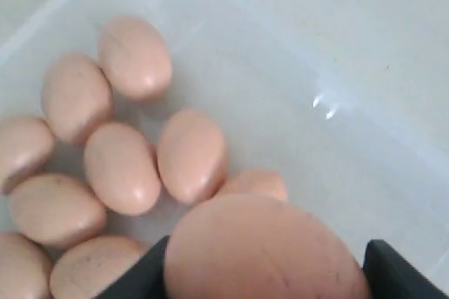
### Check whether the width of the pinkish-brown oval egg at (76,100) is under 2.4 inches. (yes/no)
yes

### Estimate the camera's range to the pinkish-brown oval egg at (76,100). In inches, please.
The camera is 10.3 inches from the pinkish-brown oval egg at (76,100).

